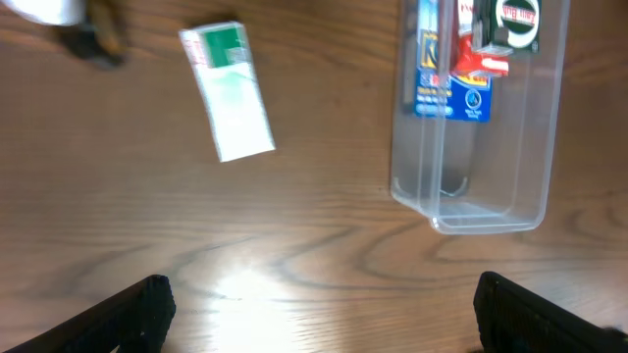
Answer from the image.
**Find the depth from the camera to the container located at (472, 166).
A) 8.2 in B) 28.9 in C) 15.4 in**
C)

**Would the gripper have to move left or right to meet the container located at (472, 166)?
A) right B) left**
A)

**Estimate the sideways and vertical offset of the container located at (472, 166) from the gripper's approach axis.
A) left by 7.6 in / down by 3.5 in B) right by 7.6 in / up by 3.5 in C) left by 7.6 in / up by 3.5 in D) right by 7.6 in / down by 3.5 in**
D)

